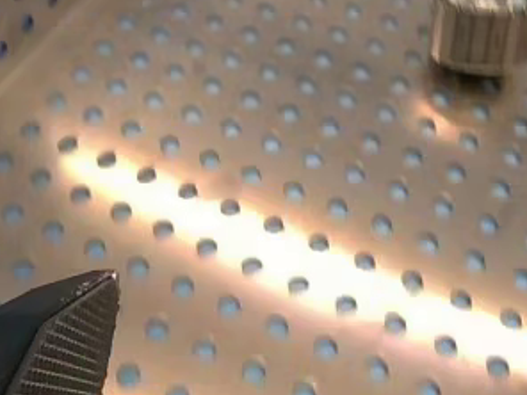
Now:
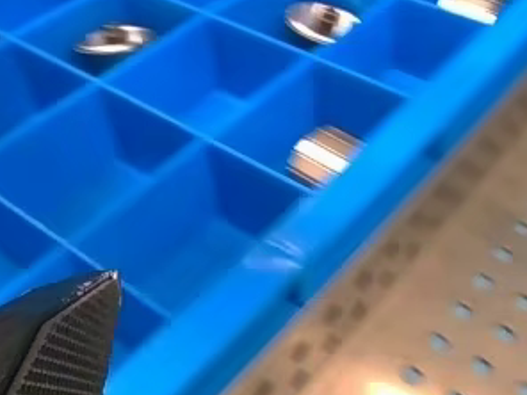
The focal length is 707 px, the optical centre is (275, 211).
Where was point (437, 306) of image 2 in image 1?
[88, 19]
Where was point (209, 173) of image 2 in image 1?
out of view
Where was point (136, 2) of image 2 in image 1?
out of view
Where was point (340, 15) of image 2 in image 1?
out of view
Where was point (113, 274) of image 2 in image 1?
on the gripper
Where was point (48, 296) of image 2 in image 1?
on the gripper
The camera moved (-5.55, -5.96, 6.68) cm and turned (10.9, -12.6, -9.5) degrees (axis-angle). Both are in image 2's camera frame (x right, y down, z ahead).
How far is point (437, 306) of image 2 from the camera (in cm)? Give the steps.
Same point in image 1: (88, 19)
Lens distortion: small
With the camera's turn undone = (88, 19) rotated by (-10.9, 12.6, 9.5) degrees = (272, 147)
Parallax in x = 272 − 437 = -165 px
Pixels from centre = 272 − 275 = -3 px
Depth = (focal length × move right − pixels from centre × move ahead) / parallax = (707 × (-5.55) − (-3) × 6.68) / (-165) = (-3923.85 − (-20.04)) / (-165) = -3903.81 / (-165) = 23.7 cm
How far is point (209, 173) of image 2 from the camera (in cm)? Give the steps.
Same point in image 1: out of view, so can't triangulate
Depth ≈ 23.9 cm
